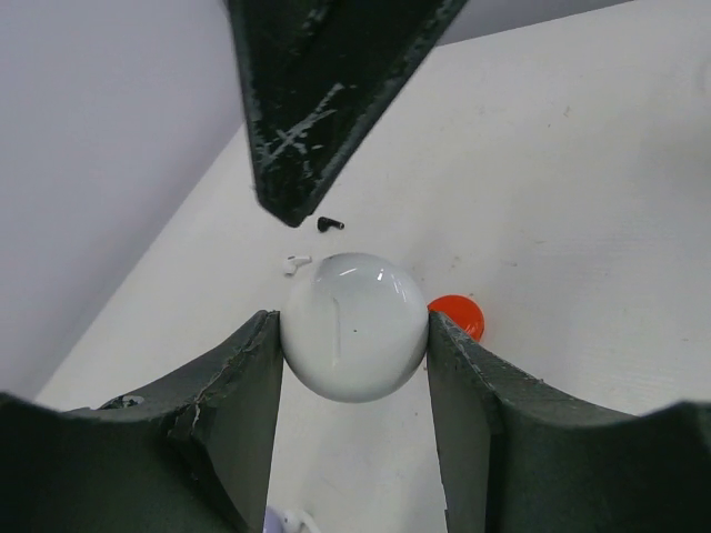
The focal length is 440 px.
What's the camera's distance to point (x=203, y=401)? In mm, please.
76mm
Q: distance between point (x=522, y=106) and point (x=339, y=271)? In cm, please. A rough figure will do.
43cm
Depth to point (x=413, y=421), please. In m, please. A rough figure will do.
0.31m
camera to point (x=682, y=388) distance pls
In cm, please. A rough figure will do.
25cm
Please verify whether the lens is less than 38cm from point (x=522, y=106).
no
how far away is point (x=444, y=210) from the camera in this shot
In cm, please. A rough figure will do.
43cm
